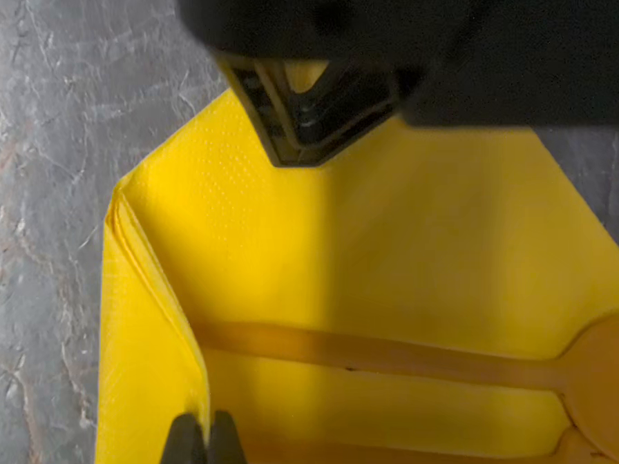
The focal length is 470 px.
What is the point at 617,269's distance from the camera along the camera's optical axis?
6.89 inches

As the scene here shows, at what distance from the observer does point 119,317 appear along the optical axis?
123mm

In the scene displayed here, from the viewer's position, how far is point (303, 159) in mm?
131

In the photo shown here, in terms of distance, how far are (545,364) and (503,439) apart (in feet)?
0.082

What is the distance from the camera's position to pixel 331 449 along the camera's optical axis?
0.145m

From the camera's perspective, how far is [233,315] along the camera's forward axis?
13.5 centimetres

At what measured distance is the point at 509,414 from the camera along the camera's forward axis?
0.164 meters

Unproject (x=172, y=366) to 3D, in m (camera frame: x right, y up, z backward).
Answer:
(-0.039, -0.035, -0.128)

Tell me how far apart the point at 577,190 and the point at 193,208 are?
0.407ft

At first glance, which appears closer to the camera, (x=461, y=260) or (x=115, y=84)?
(x=115, y=84)

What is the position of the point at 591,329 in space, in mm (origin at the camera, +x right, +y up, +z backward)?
(83, -27, -170)

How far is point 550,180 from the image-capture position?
0.167 m

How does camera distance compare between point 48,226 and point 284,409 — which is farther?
point 284,409

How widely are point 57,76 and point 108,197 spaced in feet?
0.116

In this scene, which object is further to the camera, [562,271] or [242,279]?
[562,271]

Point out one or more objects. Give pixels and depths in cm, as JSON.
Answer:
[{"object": "yellow paper napkin", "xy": [378, 246], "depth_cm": 14.8}]

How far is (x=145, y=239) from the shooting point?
125 mm

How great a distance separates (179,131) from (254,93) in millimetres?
42
